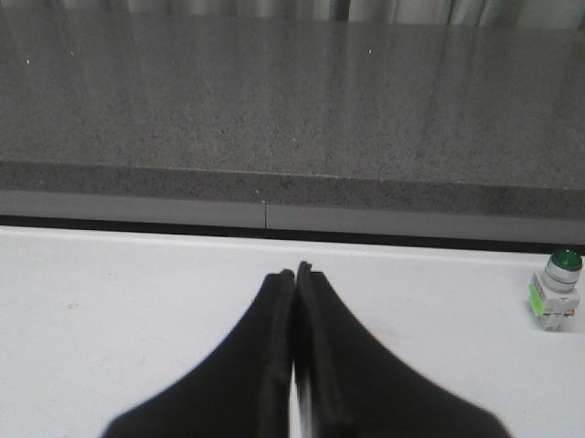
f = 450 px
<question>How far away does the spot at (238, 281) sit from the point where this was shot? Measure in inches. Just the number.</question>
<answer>19.2</answer>
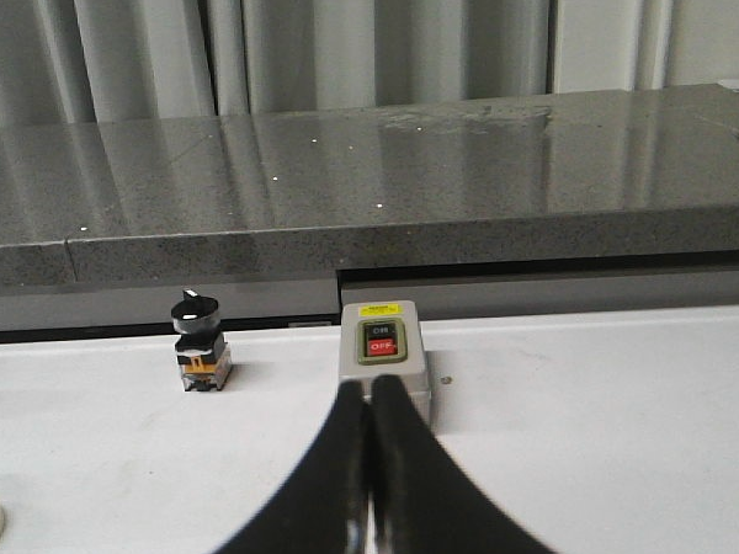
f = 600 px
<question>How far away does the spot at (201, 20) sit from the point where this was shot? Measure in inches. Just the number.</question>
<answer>41.1</answer>
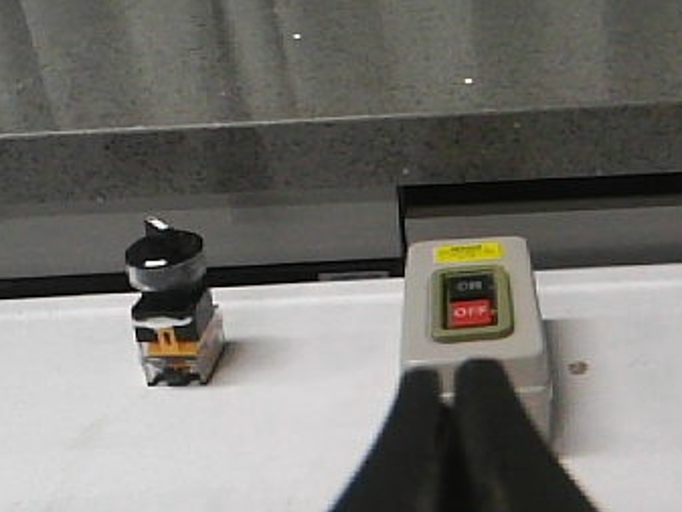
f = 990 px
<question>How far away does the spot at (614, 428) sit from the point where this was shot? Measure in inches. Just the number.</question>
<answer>16.4</answer>
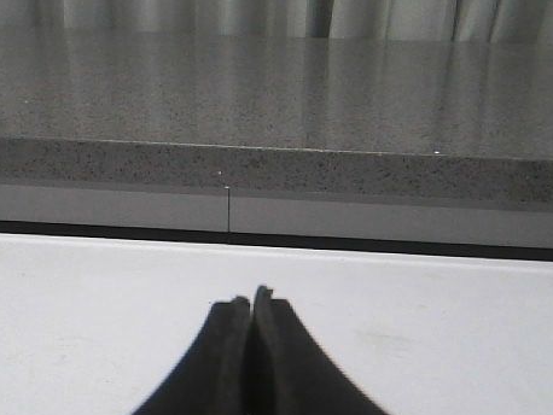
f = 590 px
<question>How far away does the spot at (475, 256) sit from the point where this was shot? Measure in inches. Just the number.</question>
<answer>21.6</answer>
